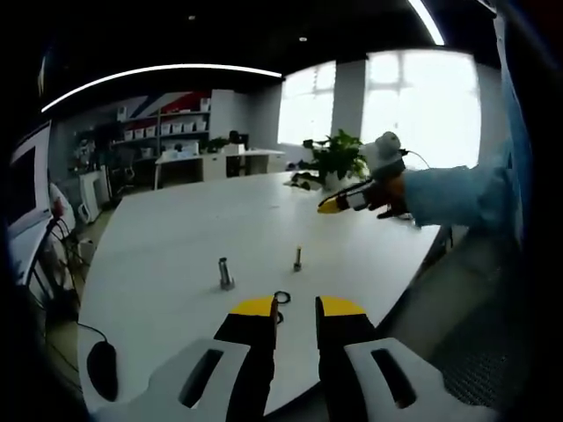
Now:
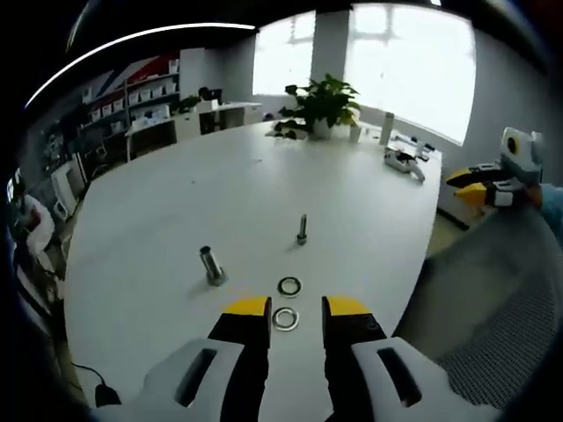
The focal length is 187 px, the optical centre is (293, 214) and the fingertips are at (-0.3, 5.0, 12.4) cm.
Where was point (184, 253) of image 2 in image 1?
[203, 265]
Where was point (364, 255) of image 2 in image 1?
[350, 282]
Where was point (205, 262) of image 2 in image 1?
[221, 269]
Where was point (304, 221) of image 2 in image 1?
[299, 251]
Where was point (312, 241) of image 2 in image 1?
[308, 270]
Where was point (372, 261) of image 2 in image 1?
[357, 287]
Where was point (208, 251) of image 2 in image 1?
[224, 261]
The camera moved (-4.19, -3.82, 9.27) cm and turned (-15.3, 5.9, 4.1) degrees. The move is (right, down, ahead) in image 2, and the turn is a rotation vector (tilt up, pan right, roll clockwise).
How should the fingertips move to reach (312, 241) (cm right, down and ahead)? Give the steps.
In image 1: (308, 270)
Lens distortion: too large to triangulate
Depth by eye ≈ 34.1 cm
Right of the camera = (x - centre x) · depth / focal length = (312 - 293) · 34.1 / 187 = 3.5 cm
Down from the camera = (y - centre y) · depth / focal length = (241 - 214) · 34.1 / 187 = 4.9 cm
From the fingertips = (right, down, depth) - fingertips = (3.5, 4.9, 34.1) - (-0.3, 5.0, 12.4) = (3.8, -0.1, 21.7) cm
Between the fingers? no
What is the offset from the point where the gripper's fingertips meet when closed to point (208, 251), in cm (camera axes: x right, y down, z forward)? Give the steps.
In image 1: (224, 261)
Lens distortion: small
Without the rotation = (224, 261) rotated by (15.3, -5.9, -4.1) degrees = (206, 217)
Disparity in y = 217 - 251 = -34 px
Pixels from centre = 217 - 214 = 3 px
Depth = (focal length · move down - pixels from centre · move ahead) / disparity = (187 · (-3.82) - 3 · 9.27) / (-34) = (-714.34 - 27.81) / (-34) = -742.15 / (-34) = 21.8 cm
Right of the camera ≈ -10.9 cm
Down from the camera ≈ 4.7 cm
From the fingertips = (right, down, depth) - fingertips = (-10.9, 4.7, 21.8) - (-0.3, 5.0, 12.4) = (-10.6, -0.3, 9.4) cm
Between the fingers? no
